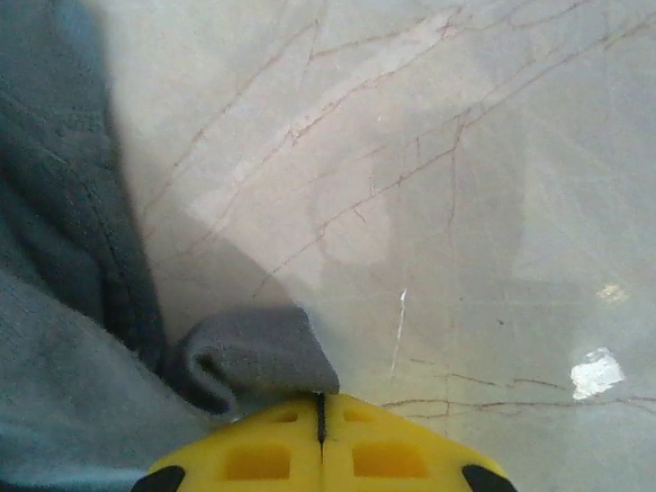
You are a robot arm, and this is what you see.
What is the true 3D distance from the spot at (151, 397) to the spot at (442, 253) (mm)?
62 millimeters.
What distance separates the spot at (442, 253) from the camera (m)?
0.085 meters.
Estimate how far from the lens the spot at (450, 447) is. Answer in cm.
6.9 centimeters.
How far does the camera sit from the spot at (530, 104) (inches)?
3.0 inches.
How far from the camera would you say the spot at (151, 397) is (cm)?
8.3 centimeters.
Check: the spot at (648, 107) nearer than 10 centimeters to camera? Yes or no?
Yes.
